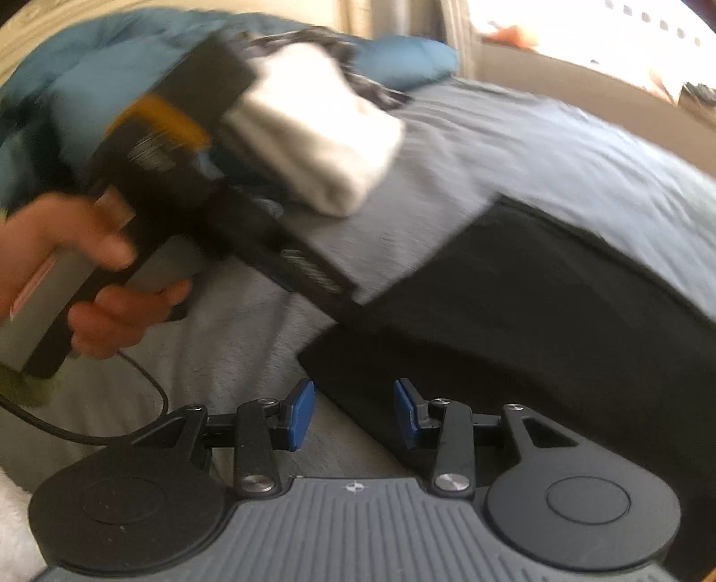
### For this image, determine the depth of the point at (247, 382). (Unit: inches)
Looks like 8.7 inches.

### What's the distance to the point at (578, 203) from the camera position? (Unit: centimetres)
Close to 33.3 centimetres.

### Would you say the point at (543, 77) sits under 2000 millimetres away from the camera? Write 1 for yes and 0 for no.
1

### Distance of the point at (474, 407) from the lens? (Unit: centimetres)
Depth: 19.0 centimetres.

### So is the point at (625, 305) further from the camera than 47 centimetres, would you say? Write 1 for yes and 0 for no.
0

